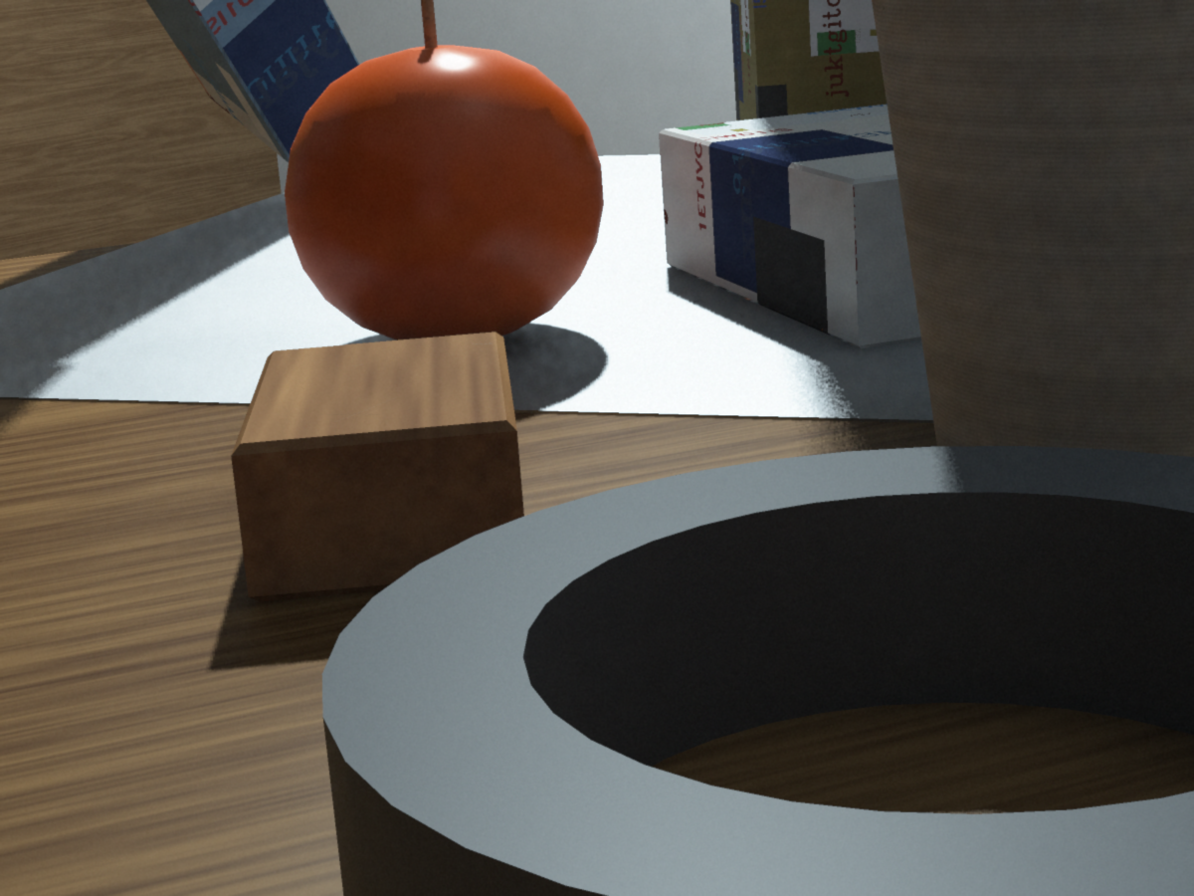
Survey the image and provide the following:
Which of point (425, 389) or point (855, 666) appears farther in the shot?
point (425, 389)

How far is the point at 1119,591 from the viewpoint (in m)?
0.21

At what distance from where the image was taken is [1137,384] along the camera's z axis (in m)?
0.27

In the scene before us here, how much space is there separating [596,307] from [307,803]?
23.9cm

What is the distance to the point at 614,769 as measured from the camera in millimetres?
154

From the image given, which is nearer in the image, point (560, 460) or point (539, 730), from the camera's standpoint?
point (539, 730)

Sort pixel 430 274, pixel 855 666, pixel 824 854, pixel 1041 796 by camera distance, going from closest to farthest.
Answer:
pixel 824 854 → pixel 1041 796 → pixel 855 666 → pixel 430 274

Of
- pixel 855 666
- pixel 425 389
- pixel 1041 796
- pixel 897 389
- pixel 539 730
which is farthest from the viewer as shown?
pixel 897 389

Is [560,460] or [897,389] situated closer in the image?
[560,460]

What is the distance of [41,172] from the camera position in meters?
4.15

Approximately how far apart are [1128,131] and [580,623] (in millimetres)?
106

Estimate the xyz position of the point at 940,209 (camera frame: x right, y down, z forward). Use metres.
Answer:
(0.047, -0.033, 0.278)

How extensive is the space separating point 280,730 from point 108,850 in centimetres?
3.0

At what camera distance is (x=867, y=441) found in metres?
0.32

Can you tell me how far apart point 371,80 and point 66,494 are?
108 millimetres

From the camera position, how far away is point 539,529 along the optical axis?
213 mm

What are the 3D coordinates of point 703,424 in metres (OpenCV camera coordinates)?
(0.018, -0.004, 0.340)

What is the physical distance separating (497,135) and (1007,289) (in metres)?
0.14

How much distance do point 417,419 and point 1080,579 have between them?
0.311ft

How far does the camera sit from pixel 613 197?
583 mm

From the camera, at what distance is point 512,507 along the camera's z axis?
267mm

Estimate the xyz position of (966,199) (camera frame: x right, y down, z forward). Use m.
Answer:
(0.050, -0.033, 0.273)

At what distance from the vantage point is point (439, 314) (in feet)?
1.28
